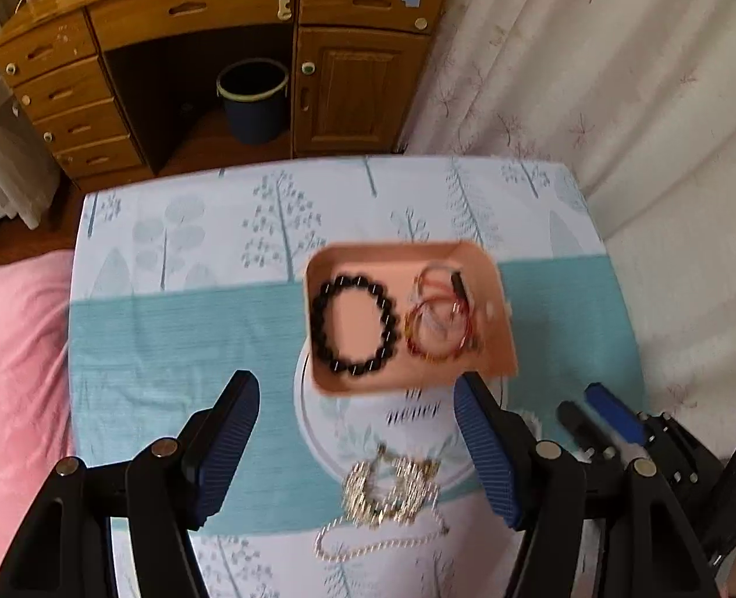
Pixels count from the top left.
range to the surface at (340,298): 0.332 metres.
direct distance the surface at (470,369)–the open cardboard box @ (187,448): Open cardboard box not visible.
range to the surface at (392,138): 1.091 metres.
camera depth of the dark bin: 0.933 metres.
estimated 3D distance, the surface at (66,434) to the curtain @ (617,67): 0.953 metres.
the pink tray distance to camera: 0.313 metres.
